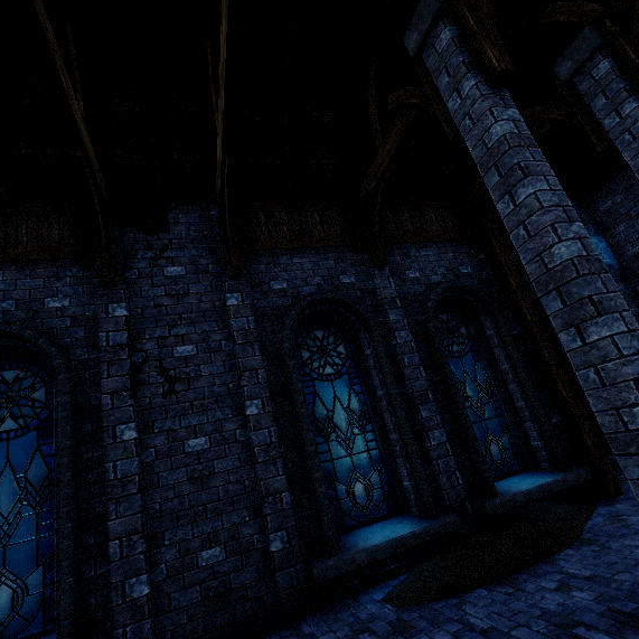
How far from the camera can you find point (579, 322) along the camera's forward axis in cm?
348

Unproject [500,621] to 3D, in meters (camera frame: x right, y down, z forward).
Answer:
(1.83, 3.07, 3.52)

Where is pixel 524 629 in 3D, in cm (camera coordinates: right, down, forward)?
(194, 296, 330)

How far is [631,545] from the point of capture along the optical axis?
14.6ft

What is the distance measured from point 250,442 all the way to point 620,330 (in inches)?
188

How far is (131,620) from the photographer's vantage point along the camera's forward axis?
165 inches

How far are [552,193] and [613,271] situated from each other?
8225 mm

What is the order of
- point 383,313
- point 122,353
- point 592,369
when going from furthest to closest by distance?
point 383,313 → point 122,353 → point 592,369

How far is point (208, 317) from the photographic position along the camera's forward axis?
614cm

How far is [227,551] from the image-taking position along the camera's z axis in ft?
15.8

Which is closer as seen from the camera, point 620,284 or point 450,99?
point 450,99

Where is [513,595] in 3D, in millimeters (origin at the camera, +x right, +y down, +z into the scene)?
(2189, 3142, 3948)

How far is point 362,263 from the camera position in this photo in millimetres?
7579

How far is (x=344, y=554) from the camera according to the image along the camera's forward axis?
492 centimetres

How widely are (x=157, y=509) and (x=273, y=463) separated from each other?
1.69 meters

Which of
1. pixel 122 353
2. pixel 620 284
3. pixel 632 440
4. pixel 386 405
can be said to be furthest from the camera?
pixel 620 284

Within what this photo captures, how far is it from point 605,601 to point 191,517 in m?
4.82

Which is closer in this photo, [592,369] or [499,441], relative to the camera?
[592,369]

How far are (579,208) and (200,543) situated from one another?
12613 millimetres

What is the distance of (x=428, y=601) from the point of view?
14.1 feet

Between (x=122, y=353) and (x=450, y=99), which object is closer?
(x=450, y=99)

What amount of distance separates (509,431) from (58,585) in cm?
783

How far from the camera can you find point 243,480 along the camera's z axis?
524 centimetres
